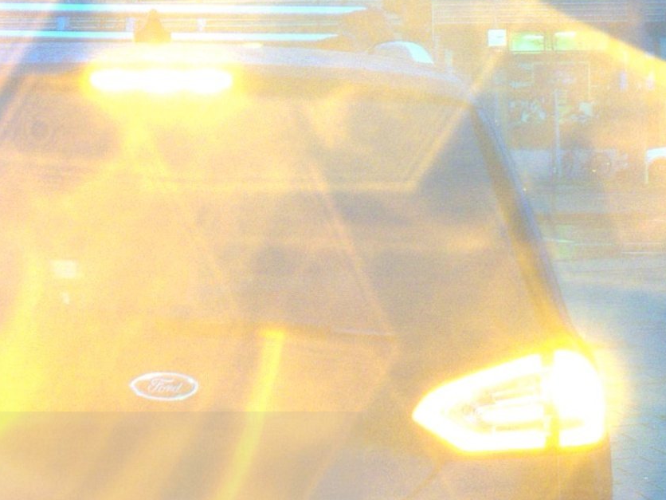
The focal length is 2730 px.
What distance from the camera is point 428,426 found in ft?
15.6

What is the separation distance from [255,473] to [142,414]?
220 mm

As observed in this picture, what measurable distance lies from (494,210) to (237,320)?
1.63 ft

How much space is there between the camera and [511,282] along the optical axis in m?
4.79

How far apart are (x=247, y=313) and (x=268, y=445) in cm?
23

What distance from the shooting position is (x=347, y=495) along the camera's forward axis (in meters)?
4.72

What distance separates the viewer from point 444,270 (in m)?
4.72

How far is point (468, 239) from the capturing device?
4753 millimetres

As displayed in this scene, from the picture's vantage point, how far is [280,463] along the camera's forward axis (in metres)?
4.72

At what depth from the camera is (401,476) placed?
4720mm

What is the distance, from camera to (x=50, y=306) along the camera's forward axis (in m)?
4.71

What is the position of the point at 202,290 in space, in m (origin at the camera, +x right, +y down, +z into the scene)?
(-0.23, 0.07, 4.74)

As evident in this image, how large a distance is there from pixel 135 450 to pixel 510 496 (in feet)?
2.16

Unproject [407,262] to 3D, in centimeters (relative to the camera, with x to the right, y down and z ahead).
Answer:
(13, 2, 477)

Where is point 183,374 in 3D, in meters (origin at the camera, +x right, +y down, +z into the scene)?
(-0.26, 0.21, 4.70)

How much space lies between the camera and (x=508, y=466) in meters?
4.83

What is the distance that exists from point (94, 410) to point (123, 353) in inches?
4.5

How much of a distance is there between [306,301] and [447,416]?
0.31 metres
